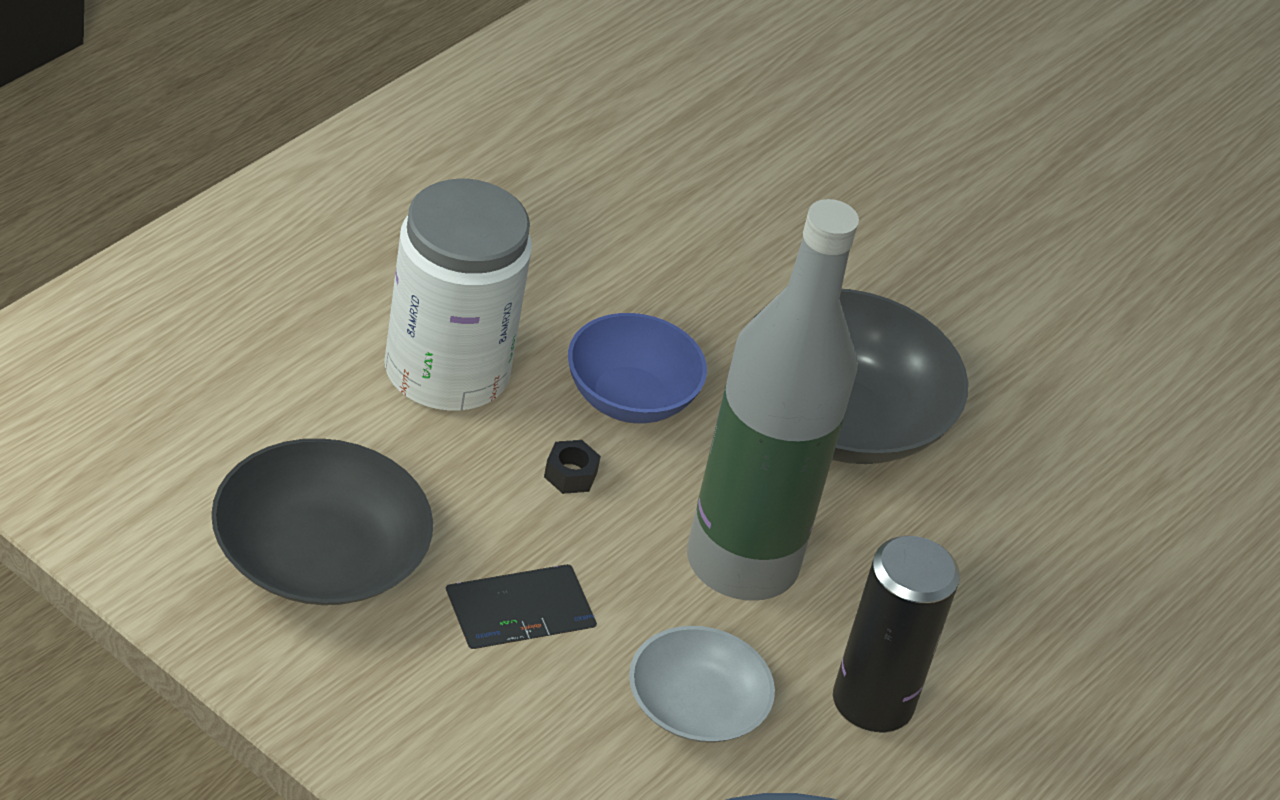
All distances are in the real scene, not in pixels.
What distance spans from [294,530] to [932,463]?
445 millimetres

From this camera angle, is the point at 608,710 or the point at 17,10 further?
the point at 17,10

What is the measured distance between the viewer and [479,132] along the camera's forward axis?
2.193 m

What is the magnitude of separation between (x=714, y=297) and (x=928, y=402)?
0.178m

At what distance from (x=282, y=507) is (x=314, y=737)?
183 mm

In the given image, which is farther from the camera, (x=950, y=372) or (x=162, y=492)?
(x=950, y=372)

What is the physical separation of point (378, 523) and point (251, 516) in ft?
0.267

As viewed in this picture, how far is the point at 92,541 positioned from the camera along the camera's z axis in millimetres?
1857

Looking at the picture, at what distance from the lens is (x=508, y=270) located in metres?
1.907

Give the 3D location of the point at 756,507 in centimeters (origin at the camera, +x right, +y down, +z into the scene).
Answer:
(7.3, 6.7, 184.4)

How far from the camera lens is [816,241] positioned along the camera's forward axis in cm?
171.9

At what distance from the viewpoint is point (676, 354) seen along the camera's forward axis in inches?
79.88

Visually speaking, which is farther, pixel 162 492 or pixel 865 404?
pixel 865 404

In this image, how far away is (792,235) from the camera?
85.21 inches

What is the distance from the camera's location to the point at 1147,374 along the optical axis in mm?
2116

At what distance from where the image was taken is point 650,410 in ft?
6.450

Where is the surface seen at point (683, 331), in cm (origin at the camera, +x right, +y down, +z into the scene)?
(3.0, -4.7, 202.5)
